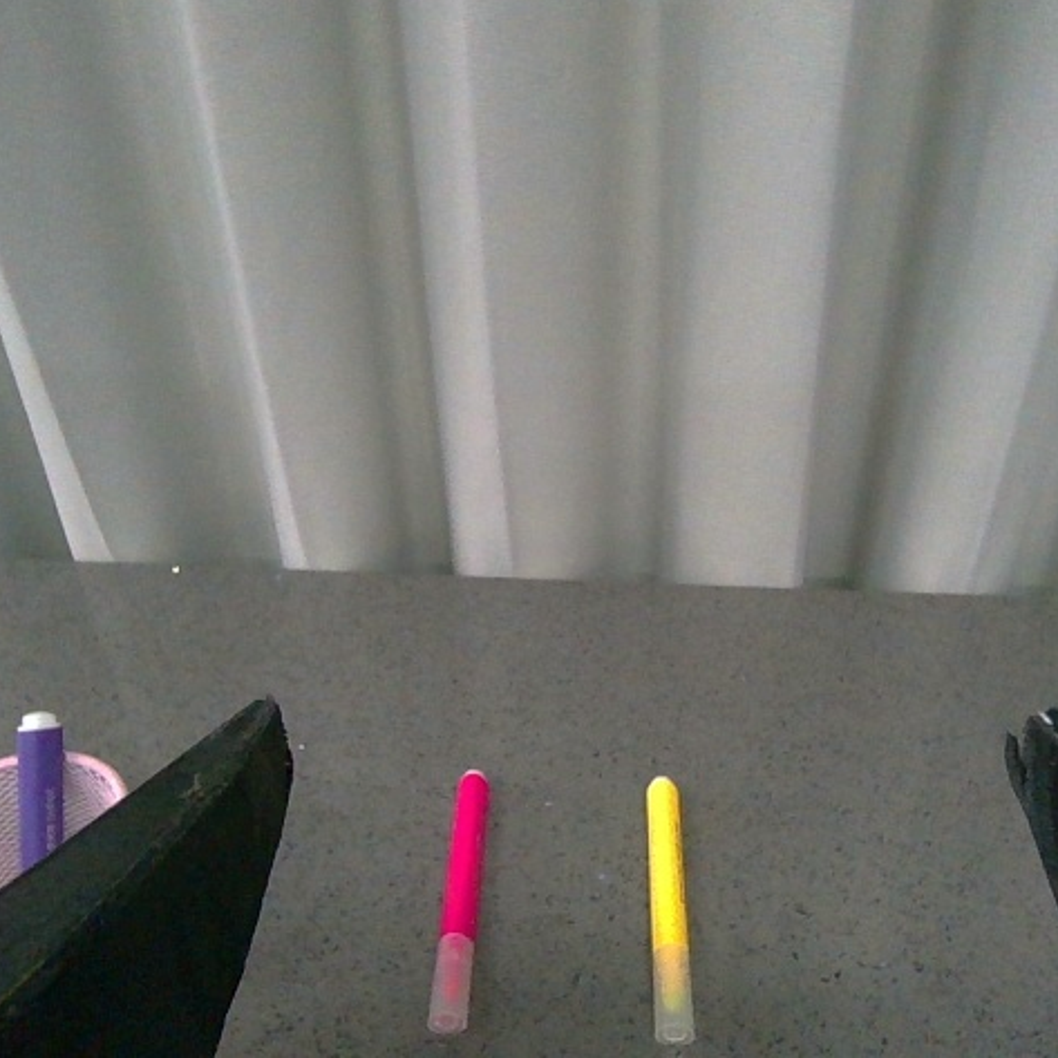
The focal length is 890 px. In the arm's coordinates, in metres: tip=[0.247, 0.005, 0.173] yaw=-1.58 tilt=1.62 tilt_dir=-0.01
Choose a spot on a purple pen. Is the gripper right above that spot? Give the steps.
Purple pen: at (41, 734)
Going straight down, the gripper lands: below the picture
Error right in the picture ≈ -0.214 m
Error up in the picture ≈ 0.184 m
Picture right, in the arm's axes = (cos(yaw), sin(yaw)) = (cos(-1.58), sin(-1.58)) = (-0.009, -1.000)
Picture up, in the arm's axes = (-sin(yaw), cos(yaw)) = (1.000, -0.009)
Move = error right × picture right + error up × picture up = -0.214 × (-0.009, -1.000) + 0.184 × (1.000, -0.009) = (0.186, 0.212) m
New position = tip + move = (0.247, 0.005) + (0.186, 0.212) = (0.433, 0.217) m
Length of the move = √(0.186² + 0.212²) = 0.282 m
Lined up (within 0.02 m)? 0.282 ≥ 0.02, so no
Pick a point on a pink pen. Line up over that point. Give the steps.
Pink pen: at (473, 795)
Going straight down, the gripper lands: below the picture
Error right in the picture ≈ -0.065 m
Error up in the picture ≈ 0.266 m
Picture right, in the arm's axes = (cos(yaw), sin(yaw)) = (cos(-1.58), sin(-1.58)) = (-0.009, -1.000)
Picture up, in the arm's axes = (-sin(yaw), cos(yaw)) = (1.000, -0.009)
Move = error right × picture right + error up × picture up = -0.065 × (-0.009, -1.000) + 0.266 × (1.000, -0.009) = (0.267, 0.063) m
New position = tip + move = (0.247, 0.005) + (0.267, 0.063) = (0.514, 0.068) m
Length of the move = √(0.267² + 0.063²) = 0.274 m
Lined up to begin with (within 0.02 m)? 0.274 ≥ 0.02, so no
